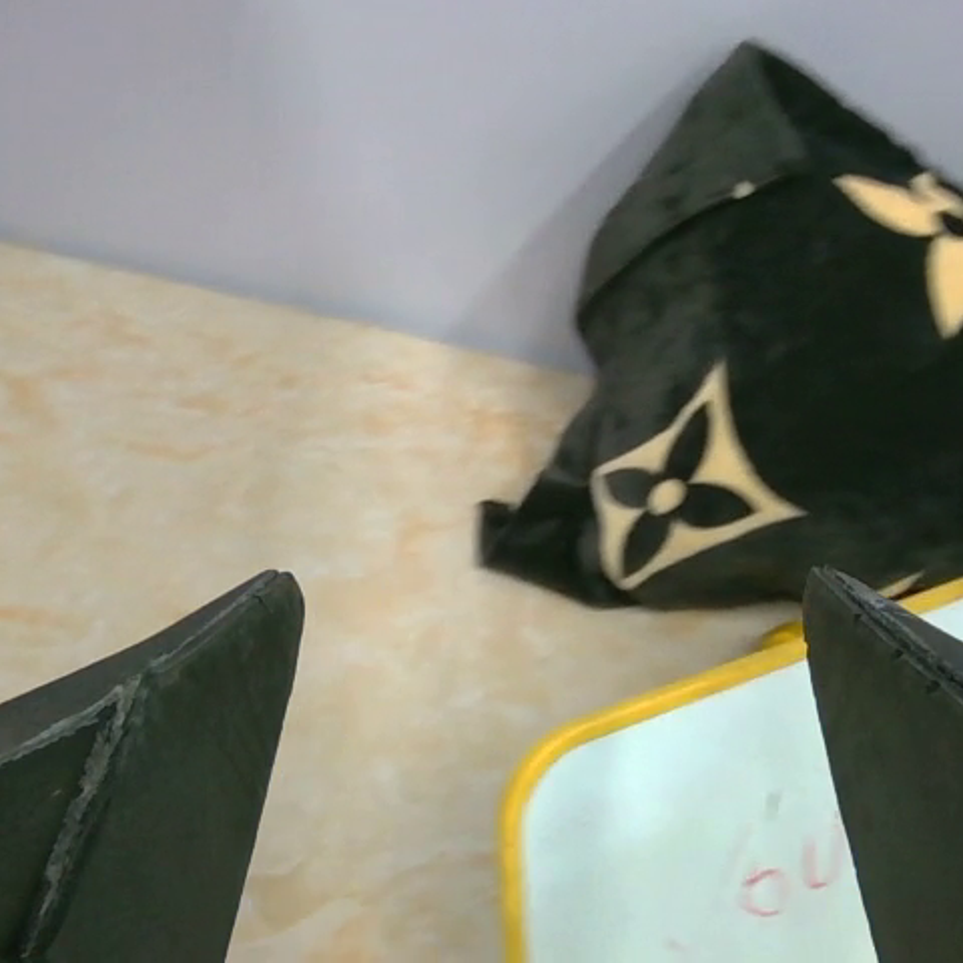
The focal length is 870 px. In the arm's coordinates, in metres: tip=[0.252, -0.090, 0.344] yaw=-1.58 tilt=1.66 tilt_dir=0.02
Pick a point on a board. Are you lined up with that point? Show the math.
Board: pixel (677, 851)
Going straight down, the gripper lands: below the picture
Gap right in the picture ≈ 0.080 m
Gap up in the picture ≈ 0.019 m
Picture right, in the arm's axes = (cos(yaw), sin(yaw)) = (cos(-1.58), sin(-1.58)) = (-0.009, -1.000)
Picture up, in the arm's axes = (-sin(yaw), cos(yaw)) = (1.000, -0.009)
Move = gap right * picture right + gap up * picture up = 0.080 * (-0.009, -1.000) + 0.019 * (1.000, -0.009) = (0.018, -0.080) m
Goal = tip + move = (0.252, -0.090) + (0.018, -0.080) = (0.270, -0.170) m
Length of the move = sqrt(0.018^2 + (-0.080)^2) = 0.082 m
Lined up (within 0.02 m)? 0.082 >= 0.02, so no
